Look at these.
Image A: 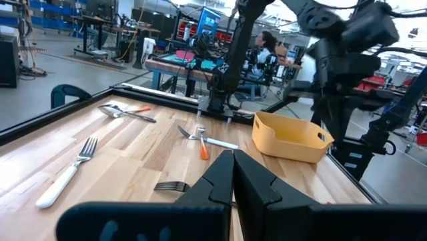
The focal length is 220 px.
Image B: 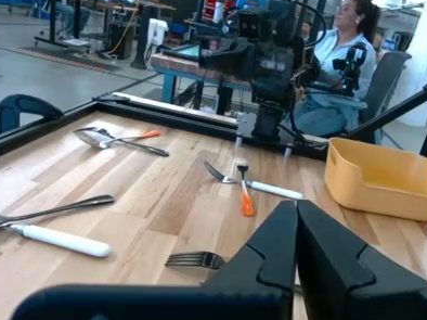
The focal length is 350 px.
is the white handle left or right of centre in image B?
Left.
